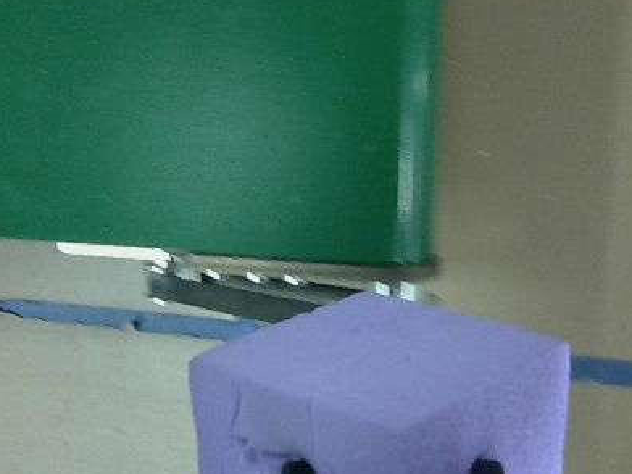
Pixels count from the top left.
1. From the camera's point of view, is pixel <355, 447> or pixel <133, 370> farther away?
pixel <133, 370>
2. Compare the depth of pixel <74, 268> and pixel <79, 81>; which is closer to the camera?
pixel <79, 81>
3. Taking pixel <357, 181> as the reference, how far behind it is pixel <47, 328> in depth? Give it in m. Digits only.
0.154
